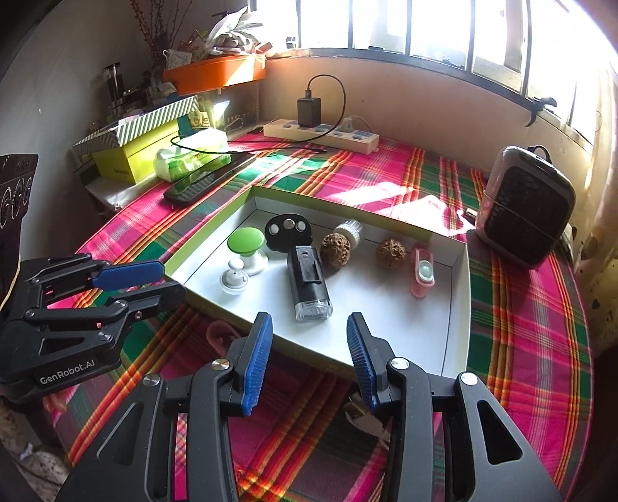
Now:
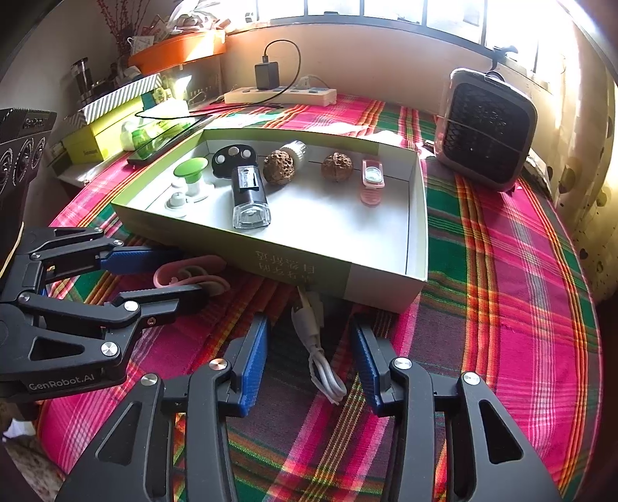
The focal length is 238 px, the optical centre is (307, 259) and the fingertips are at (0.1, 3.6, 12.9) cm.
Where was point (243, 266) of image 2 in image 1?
[305, 361]
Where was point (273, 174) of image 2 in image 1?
[332, 261]
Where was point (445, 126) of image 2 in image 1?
[490, 206]
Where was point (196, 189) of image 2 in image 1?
[250, 262]
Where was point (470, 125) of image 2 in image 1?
[513, 209]
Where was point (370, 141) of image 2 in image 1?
[423, 229]
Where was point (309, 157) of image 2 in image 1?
[364, 235]
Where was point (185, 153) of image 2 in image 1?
[234, 211]
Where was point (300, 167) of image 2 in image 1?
[355, 247]
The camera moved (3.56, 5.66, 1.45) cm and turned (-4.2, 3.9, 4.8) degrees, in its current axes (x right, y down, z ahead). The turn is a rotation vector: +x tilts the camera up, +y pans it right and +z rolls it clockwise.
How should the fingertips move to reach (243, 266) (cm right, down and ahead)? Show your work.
In image 1: (305, 361)
Lens distortion: too large to triangulate
Depth by eye ≈ 14.4 cm
Right of the camera = (x − centre x) × depth / focal length = (243 − 307) × 14.4 / 238 = -3.9 cm
Down from the camera = (y − centre y) × depth / focal length = (266 − 259) × 14.4 / 238 = 0.4 cm
From the fingertips = (right, down, depth) − fingertips = (-3.9, 0.4, 14.4) − (0.1, 3.6, 12.9) = (-4.0, -3.2, 1.5) cm
If I closed now, would that point be between the fingertips? no
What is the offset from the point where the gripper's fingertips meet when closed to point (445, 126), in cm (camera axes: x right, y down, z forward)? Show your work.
In image 1: (490, 206)
Lens distortion: too large to triangulate
Depth by eye ≈ 20.5 cm
Right of the camera ≈ 15.7 cm
Down from the camera ≈ -15.1 cm
From the fingertips = (right, down, depth) − fingertips = (15.7, -15.1, 20.5) − (0.1, 3.6, 12.9) = (15.6, -18.7, 7.6) cm
If I closed now, would that point be between the fingertips? no
